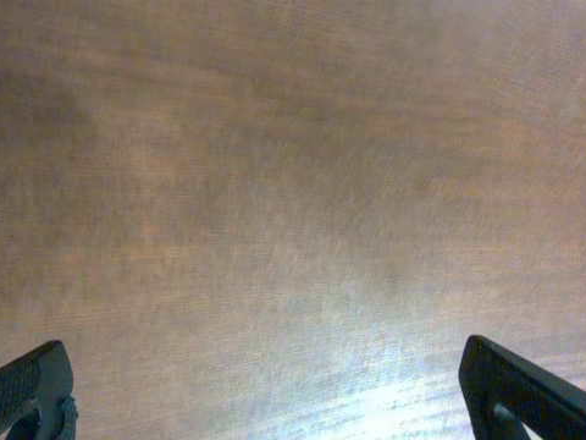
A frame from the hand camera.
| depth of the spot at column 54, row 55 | 142 mm. |
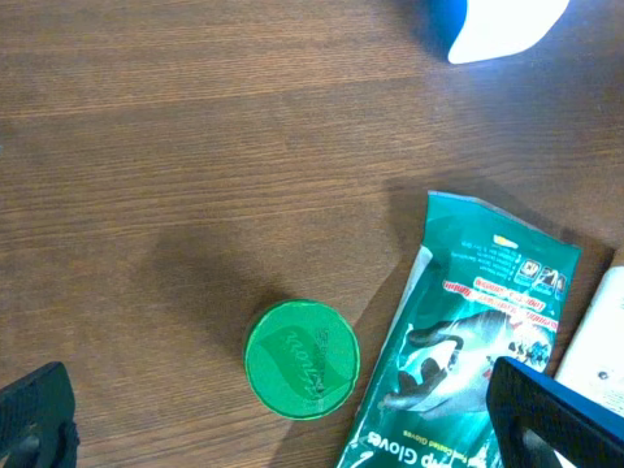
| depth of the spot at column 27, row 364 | 285 mm. |
